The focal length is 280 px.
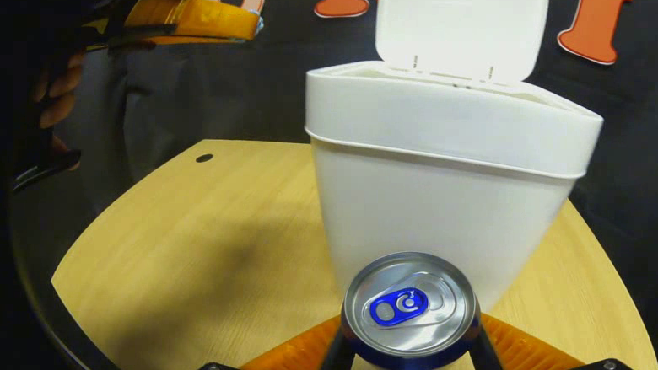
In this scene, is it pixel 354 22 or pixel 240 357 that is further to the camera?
pixel 354 22

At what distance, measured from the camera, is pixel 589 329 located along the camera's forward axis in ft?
0.59

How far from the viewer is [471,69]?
10.29 inches

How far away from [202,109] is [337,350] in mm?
932

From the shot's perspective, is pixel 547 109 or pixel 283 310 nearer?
pixel 547 109

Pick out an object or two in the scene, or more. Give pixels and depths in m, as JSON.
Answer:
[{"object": "white garbage bin", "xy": [439, 213], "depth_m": 0.176}, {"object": "pop can", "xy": [412, 314], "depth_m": 0.098}, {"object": "light wooden table", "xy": [202, 230], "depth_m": 0.485}]

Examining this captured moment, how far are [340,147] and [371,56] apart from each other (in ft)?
1.52

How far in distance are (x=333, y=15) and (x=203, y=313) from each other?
0.66m

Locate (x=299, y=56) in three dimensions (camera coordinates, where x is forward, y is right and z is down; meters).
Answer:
(0.589, -0.093, -0.352)

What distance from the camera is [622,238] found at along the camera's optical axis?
39.3cm

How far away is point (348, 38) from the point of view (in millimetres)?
518

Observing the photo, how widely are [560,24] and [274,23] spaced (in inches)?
25.28

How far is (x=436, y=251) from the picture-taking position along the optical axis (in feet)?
0.65

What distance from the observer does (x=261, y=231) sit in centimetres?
47.1

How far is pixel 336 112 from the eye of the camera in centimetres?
16.6

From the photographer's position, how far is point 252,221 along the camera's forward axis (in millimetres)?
498

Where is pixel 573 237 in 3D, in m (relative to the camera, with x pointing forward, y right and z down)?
(0.341, 0.448, 0.108)

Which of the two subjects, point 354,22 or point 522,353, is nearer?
point 522,353
